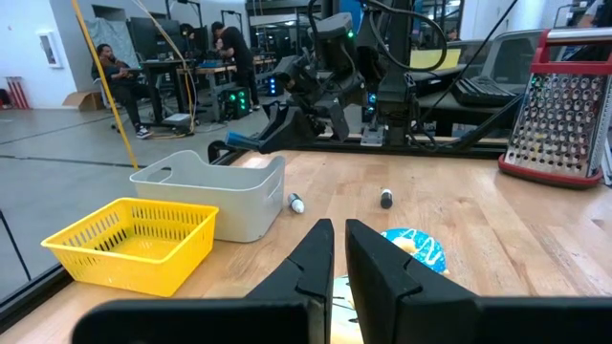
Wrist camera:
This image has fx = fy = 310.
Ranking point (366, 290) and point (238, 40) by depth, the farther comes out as point (238, 40).
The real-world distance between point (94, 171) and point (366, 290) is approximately 3.49 m.
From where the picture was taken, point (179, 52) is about 3.61 m away.
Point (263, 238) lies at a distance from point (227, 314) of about 0.40 m.
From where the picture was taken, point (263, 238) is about 0.42 m away.
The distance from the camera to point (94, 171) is 2.90 m.
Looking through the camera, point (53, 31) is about 4.68 m away.
